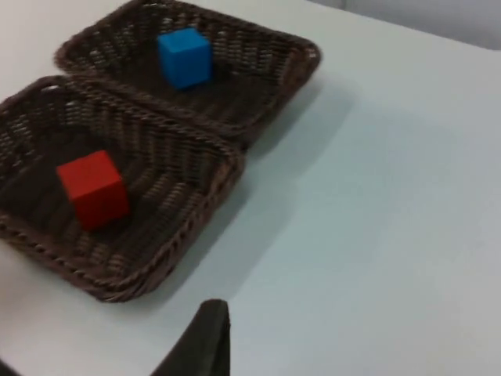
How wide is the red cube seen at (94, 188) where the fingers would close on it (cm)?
~4.8 centimetres

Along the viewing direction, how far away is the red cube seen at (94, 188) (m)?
~0.444 metres

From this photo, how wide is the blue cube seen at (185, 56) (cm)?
~7.1 centimetres

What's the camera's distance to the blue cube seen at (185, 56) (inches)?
~23.0 inches

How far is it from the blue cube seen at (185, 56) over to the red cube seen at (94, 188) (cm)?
~22.5 centimetres

